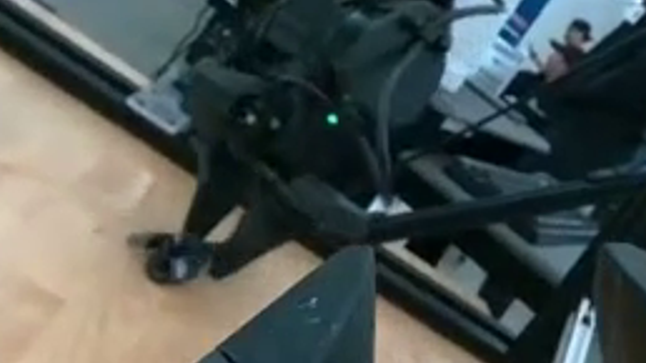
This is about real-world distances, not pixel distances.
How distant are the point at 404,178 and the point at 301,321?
3.044ft

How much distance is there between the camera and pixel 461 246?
3.277 feet

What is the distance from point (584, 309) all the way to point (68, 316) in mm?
473

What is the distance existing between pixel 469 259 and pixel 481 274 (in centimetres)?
2.6

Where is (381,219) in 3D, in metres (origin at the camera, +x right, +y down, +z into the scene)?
(0.056, 0.034, 0.752)

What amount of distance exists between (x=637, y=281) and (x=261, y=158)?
0.44 metres

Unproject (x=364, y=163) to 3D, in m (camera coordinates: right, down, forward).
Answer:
(0.027, -0.011, 0.504)

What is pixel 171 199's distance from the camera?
646mm

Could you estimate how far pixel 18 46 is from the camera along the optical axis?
0.70m

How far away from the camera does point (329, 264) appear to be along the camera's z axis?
3.84 inches

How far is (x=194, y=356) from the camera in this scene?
0.48 metres

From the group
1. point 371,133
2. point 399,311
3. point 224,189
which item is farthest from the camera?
point 399,311

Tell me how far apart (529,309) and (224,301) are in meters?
0.52

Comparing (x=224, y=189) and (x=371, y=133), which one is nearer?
(x=371, y=133)

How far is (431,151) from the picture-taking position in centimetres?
105.0

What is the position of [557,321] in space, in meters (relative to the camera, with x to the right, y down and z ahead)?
(0.219, 0.131, 0.742)

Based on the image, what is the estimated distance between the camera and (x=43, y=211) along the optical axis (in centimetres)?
51.8

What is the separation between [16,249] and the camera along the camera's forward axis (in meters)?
0.47

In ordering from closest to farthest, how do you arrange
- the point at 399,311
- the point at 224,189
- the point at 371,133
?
1. the point at 371,133
2. the point at 224,189
3. the point at 399,311

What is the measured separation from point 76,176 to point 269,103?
0.16 m

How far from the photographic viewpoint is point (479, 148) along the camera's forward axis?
1.17m
